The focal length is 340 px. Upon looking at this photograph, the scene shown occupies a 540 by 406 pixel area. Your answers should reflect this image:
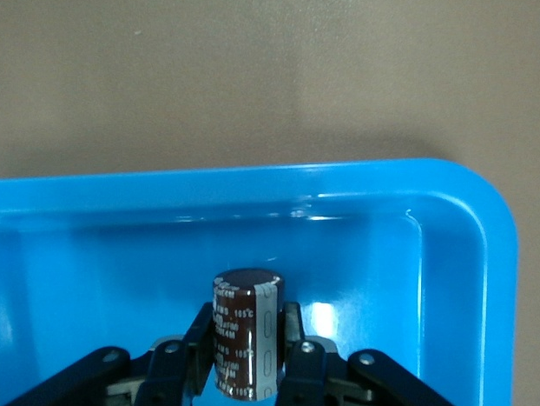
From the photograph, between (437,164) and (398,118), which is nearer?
(437,164)

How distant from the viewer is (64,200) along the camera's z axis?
123 mm

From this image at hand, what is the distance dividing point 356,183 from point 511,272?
0.07m

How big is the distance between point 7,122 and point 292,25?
137mm

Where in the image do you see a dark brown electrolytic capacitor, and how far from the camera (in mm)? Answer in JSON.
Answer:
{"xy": [243, 334], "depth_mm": 126}

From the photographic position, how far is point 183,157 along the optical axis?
0.15 m

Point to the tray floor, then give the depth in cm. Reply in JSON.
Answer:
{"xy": [365, 254], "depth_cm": 15.6}

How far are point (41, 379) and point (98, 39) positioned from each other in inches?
6.57

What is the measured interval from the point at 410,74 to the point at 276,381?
141 millimetres

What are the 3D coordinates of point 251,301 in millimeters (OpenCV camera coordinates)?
(-7, 37, 125)

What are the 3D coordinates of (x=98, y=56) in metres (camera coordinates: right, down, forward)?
(-0.077, -0.065, 0.150)

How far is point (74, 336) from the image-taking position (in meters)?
0.16

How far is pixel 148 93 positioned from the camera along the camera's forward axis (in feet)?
0.50

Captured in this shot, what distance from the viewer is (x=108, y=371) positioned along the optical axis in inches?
4.04

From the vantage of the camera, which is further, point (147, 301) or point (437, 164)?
point (147, 301)

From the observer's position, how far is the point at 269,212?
0.15 metres

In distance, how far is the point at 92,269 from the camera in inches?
6.27

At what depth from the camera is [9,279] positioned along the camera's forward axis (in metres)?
0.16
